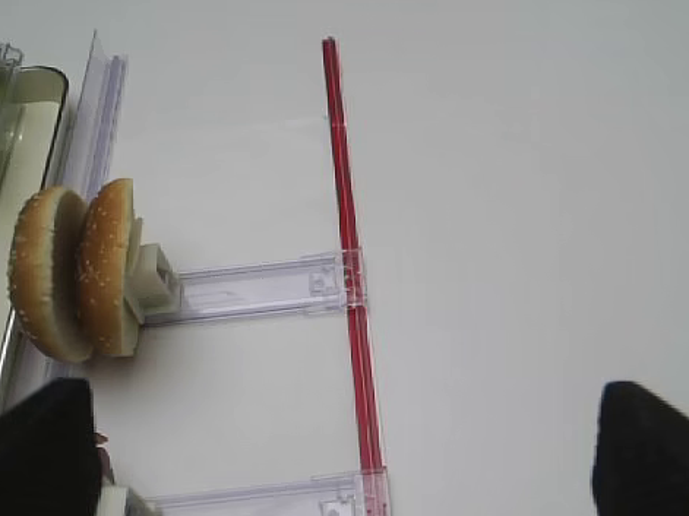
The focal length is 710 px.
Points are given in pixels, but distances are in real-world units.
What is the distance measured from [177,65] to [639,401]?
1.644 ft

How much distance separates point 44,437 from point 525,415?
295 millimetres

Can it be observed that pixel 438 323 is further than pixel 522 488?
Yes

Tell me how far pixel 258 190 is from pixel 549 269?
0.19 meters

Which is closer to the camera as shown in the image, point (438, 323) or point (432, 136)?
point (438, 323)

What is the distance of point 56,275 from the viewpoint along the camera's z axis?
333mm

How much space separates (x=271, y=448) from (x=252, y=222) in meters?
0.15

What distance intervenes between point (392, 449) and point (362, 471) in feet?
0.06

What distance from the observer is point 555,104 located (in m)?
0.49

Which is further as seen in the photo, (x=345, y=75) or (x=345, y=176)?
(x=345, y=75)

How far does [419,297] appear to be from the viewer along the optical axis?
15.94 inches

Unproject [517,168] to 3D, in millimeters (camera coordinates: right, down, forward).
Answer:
(111, -57, 458)

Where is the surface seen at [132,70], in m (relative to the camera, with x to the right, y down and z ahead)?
(-0.162, -0.143, 0.545)

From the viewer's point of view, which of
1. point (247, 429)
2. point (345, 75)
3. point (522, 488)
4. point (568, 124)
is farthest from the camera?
point (345, 75)

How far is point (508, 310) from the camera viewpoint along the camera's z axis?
39.6cm

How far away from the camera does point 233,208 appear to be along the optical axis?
0.46 meters

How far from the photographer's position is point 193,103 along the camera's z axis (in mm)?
518

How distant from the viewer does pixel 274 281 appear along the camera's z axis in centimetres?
41.8

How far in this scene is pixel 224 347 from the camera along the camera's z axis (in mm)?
395

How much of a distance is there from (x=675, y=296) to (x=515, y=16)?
0.27 metres

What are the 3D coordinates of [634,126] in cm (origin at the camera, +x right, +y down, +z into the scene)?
(19.2, -8.7, 47.2)

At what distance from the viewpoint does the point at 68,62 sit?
1.827 ft

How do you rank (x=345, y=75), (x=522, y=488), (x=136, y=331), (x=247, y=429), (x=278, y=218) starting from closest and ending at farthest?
1. (x=522, y=488)
2. (x=247, y=429)
3. (x=136, y=331)
4. (x=278, y=218)
5. (x=345, y=75)
